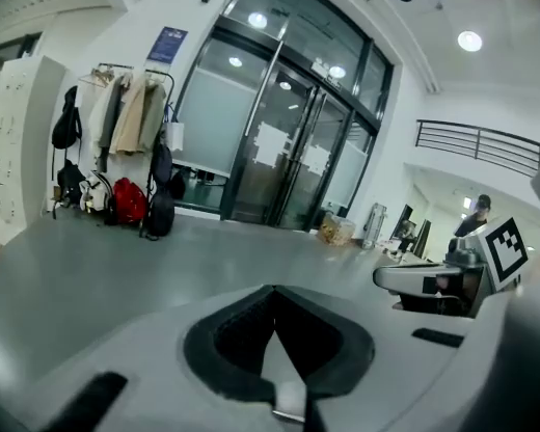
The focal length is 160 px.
nearer the camera? point (227, 288) or point (200, 133)
A: point (200, 133)
B: point (227, 288)
Answer:
B: point (227, 288)
Is point (158, 183) less than 3 m away from where the picture was taken?
A: No
B: Yes
Answer:
B: Yes
Which object has the greater depth, point (145, 141) or point (400, 179)?
A: point (145, 141)
B: point (400, 179)
Answer:
B: point (400, 179)
What is the depth value of point (309, 69)?
A: 1.8 m
B: 4.4 m
C: 2.8 m
Answer:
A: 1.8 m
distance point (309, 69) and point (145, 141)
A: 1.4 m
B: 2.5 m
Answer:
B: 2.5 m
